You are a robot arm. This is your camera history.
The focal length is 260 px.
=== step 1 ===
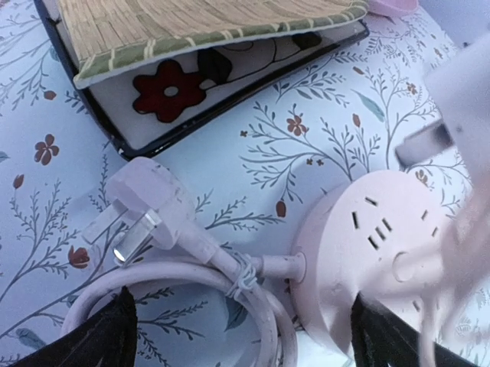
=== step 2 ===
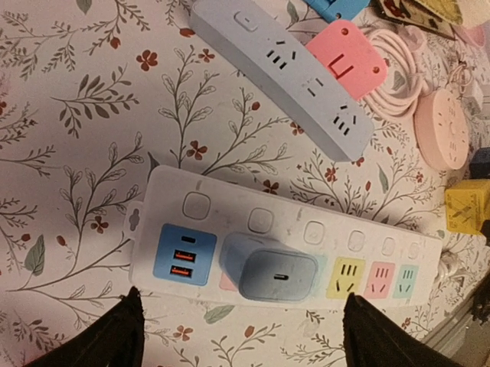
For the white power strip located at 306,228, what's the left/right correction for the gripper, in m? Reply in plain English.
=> 0.043 meters right, approximately.
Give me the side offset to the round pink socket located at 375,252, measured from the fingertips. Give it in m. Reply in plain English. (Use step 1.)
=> 0.059 meters right.
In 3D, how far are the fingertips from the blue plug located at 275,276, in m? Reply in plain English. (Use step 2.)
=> approx 0.031 meters
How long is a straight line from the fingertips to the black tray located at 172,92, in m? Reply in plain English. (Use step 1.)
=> Around 0.107 meters to the black tray located at 172,92.
